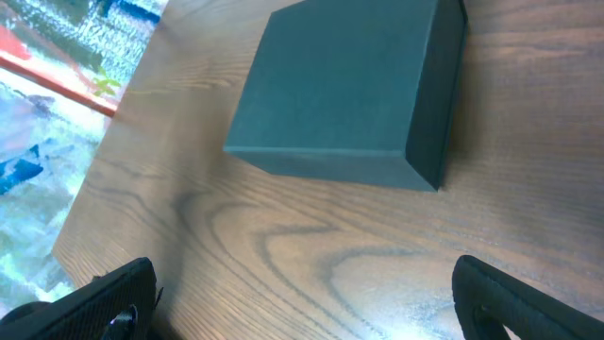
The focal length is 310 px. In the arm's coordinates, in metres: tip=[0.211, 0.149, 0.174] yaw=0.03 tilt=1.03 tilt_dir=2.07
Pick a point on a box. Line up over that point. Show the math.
Box: pixel (343, 119)
Where the gripper would land: (448, 300)
Error right in the picture ≈ -0.033 m
Error up in the picture ≈ 0.127 m
Picture right, in the arm's axes = (cos(yaw), sin(yaw)) = (cos(0.03), sin(0.03)) = (1.000, 0.030)
Picture up, in the arm's axes = (-sin(yaw), cos(yaw)) = (-0.030, 1.000)
Move = error right * picture right + error up * picture up = -0.033 * (1.000, 0.030) + 0.127 * (-0.030, 1.000) = (-0.037, 0.126) m
New position = tip + move = (0.211, 0.149) + (-0.037, 0.126) = (0.174, 0.275) m
Length of the move = sqrt((-0.037)^2 + 0.126^2) = 0.131 m
Already lined up (within 0.02 m)? 0.131 >= 0.02, so no
